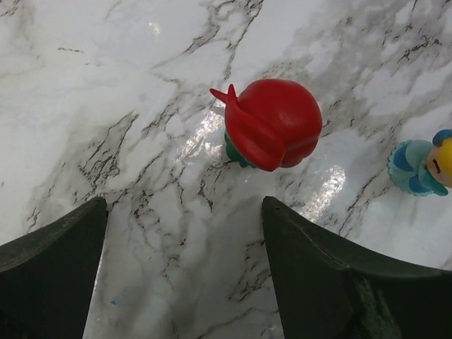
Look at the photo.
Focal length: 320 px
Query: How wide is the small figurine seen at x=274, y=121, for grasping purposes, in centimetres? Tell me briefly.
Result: Width-wise, the small figurine seen at x=274, y=121 comes in at 3.4 cm.
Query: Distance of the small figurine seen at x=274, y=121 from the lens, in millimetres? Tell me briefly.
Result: The estimated depth of the small figurine seen at x=274, y=121 from the camera is 107 mm.
